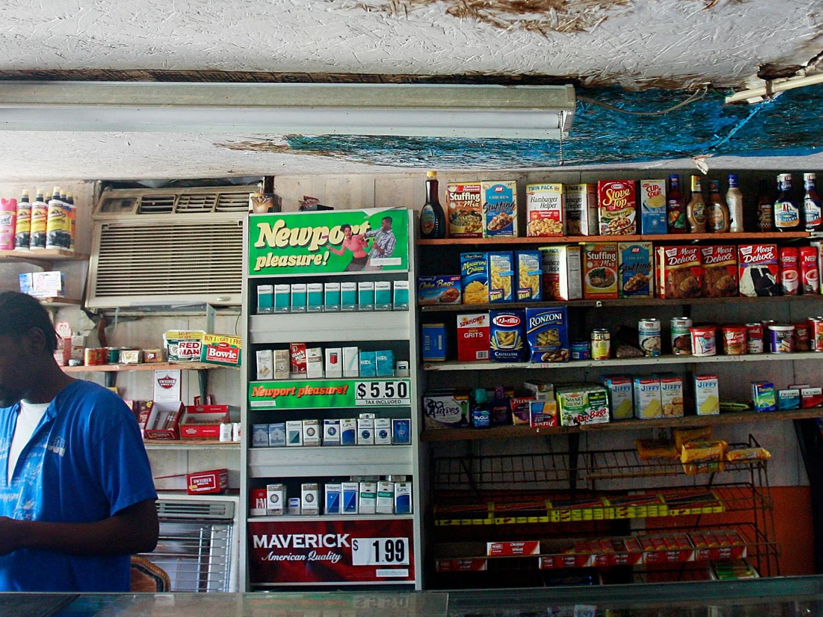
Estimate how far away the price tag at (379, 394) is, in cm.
423.8
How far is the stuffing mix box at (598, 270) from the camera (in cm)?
459.4
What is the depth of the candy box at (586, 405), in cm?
447.7
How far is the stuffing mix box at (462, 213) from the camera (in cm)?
466.4
